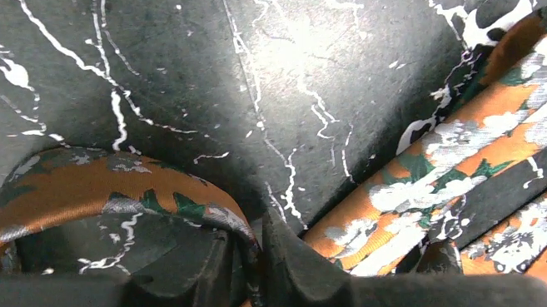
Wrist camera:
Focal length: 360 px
**Question:** Where's the fabric @ <485, 204> relative to the claw, left or right? Use a full sentence.
**Answer:** Relative to the end effector, the fabric @ <485, 204> falls on the right.

**Question:** How much more forward travel do the fingers need to be level with the fabric @ <485, 204>? Use a full sentence.
**Answer:** Ignoring sideways offset, the fabric @ <485, 204> is ahead of the fingertips along the tool axis by 2.2 cm.

